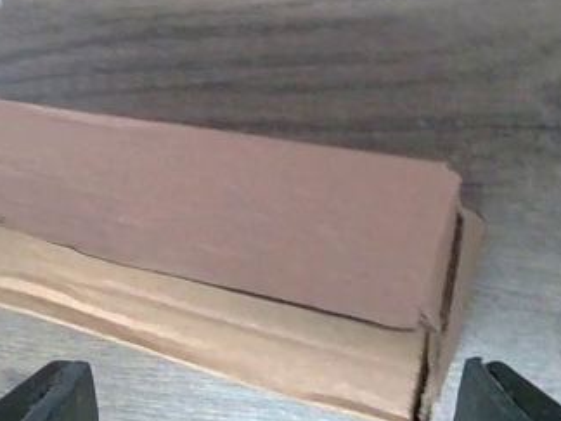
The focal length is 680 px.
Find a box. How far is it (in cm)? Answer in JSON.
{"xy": [300, 271], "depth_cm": 12.9}
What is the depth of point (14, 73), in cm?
30.5
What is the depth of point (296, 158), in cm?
15.8
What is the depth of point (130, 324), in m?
0.172
